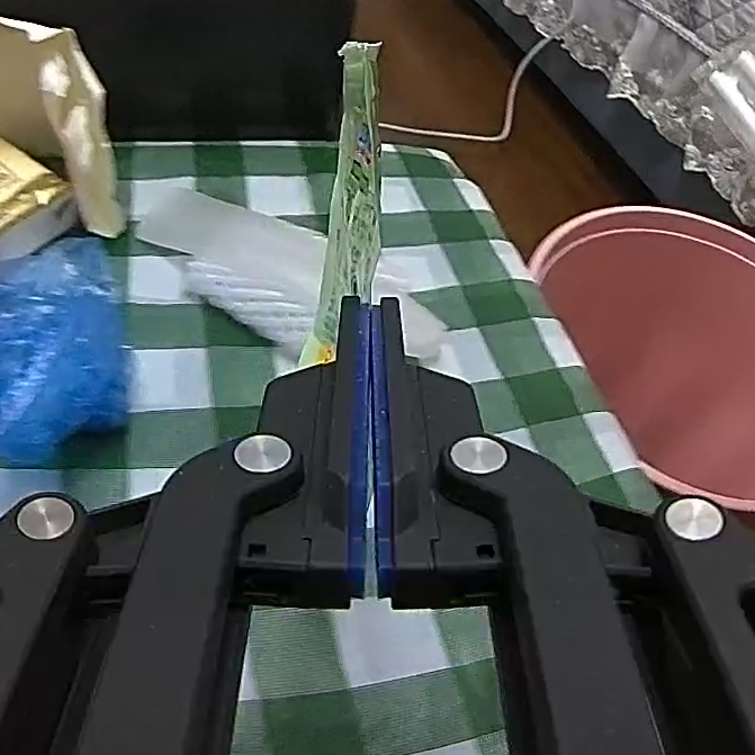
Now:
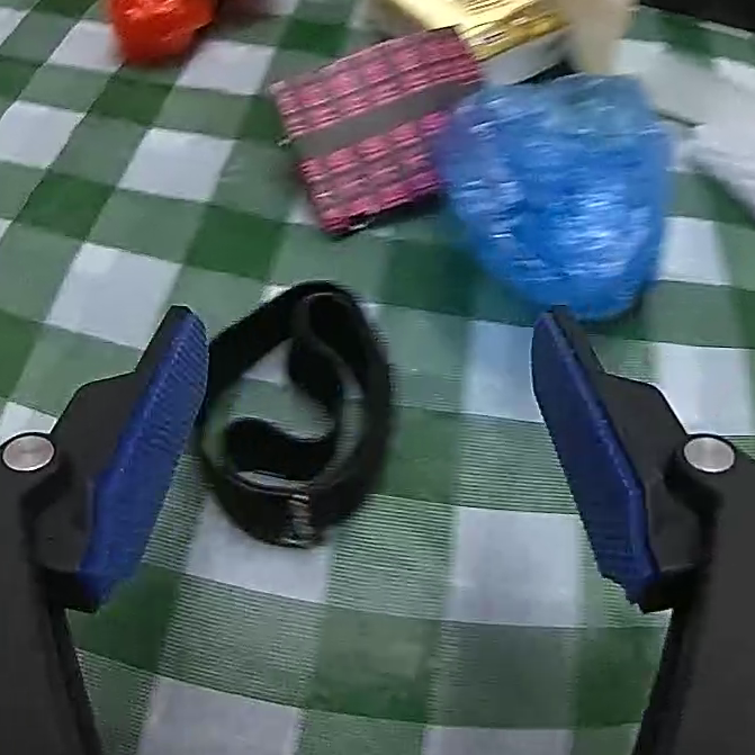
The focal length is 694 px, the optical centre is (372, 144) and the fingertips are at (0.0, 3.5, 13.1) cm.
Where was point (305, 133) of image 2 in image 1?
out of view
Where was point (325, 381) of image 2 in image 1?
out of view
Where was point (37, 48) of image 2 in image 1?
out of view
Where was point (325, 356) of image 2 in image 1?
out of view
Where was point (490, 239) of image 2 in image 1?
out of view
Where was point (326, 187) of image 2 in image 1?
out of view
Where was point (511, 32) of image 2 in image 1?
[14, 209]
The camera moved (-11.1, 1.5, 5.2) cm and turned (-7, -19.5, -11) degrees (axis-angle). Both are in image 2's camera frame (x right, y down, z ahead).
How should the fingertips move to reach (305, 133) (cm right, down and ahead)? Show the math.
Same point in image 1: out of view, so can't triangulate
Depth: about 21.8 cm
Right of the camera = (x - centre x) * depth / focal length = (305 - 372) * 21.8 / 694 = -2.1 cm
Down from the camera = (y - centre y) * depth / focal length = (133 - 144) * 21.8 / 694 = -0.3 cm
Offset = (right, down, depth) - fingertips = (-2.1, -0.3, 21.8) - (0.0, 3.5, 13.1) = (-2.1, -3.8, 8.7) cm
Is that point where the fingertips would close? no
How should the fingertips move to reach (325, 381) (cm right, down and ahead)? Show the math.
Same point in image 1: out of view, so can't triangulate
Depth: about 16.5 cm
Right of the camera: about -1.2 cm
Down from the camera: about 5.9 cm
Offset = (right, down, depth) - fingertips = (-1.2, 5.9, 16.5) - (0.0, 3.5, 13.1) = (-1.2, 2.4, 3.4) cm
Is that point where the fingertips would close? no
